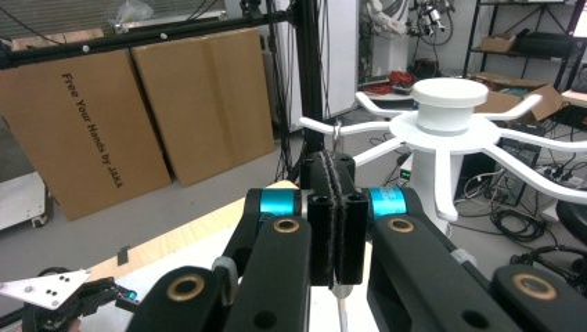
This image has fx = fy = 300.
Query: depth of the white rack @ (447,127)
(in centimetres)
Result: 10.8 centimetres
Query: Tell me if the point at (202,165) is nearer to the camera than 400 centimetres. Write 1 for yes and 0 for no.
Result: 1
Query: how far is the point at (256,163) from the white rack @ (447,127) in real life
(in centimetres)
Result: 214.1 centimetres
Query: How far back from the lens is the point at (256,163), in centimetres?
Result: 222.4 centimetres
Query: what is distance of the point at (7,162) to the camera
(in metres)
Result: 2.247 metres
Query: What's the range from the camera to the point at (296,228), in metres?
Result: 0.067 metres
